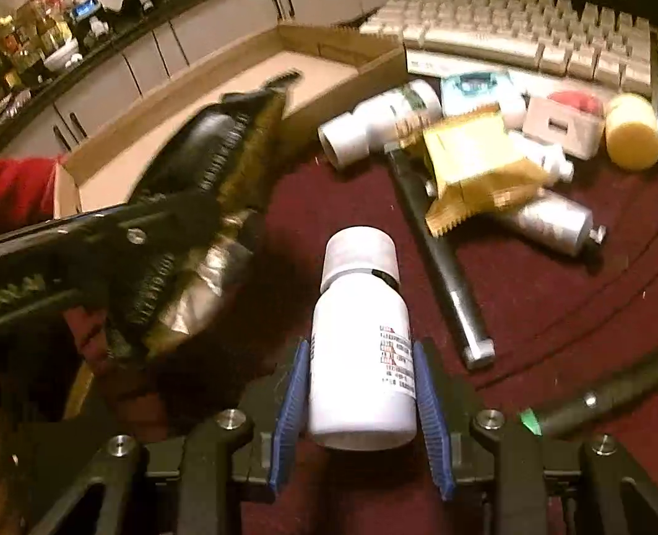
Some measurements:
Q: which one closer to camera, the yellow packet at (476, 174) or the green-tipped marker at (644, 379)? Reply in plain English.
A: the green-tipped marker
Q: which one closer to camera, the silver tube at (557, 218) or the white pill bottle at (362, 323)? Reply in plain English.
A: the white pill bottle
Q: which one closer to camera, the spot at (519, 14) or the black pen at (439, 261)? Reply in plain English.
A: the black pen at (439, 261)
